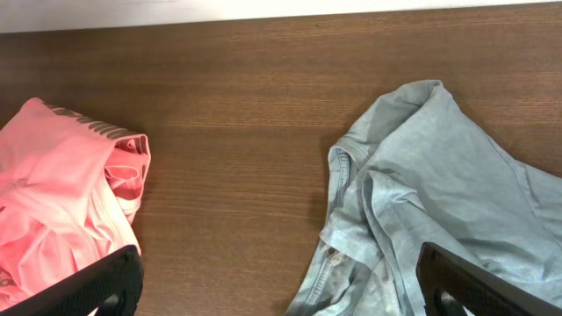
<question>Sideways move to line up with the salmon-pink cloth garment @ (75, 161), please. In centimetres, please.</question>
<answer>left: 21.0 cm</answer>
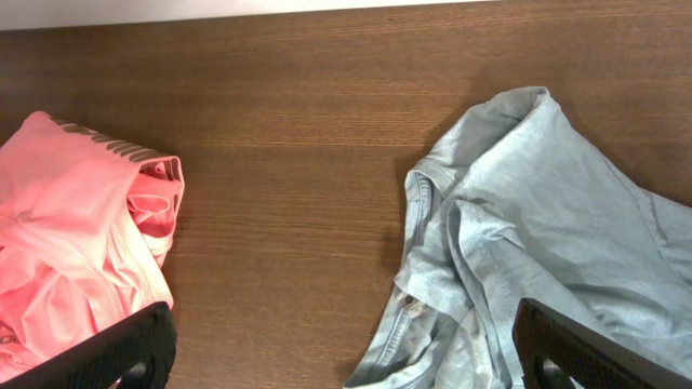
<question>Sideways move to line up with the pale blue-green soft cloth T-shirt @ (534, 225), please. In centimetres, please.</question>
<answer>right: 15.2 cm</answer>
